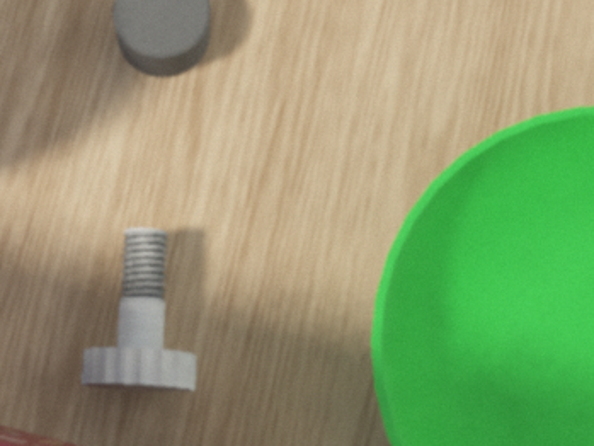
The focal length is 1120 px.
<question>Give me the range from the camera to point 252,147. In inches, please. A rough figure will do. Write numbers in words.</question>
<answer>sixteen inches</answer>
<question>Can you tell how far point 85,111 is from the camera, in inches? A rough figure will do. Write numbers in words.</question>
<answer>sixteen inches</answer>
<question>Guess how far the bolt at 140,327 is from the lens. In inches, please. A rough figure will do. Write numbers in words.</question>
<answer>fifteen inches</answer>
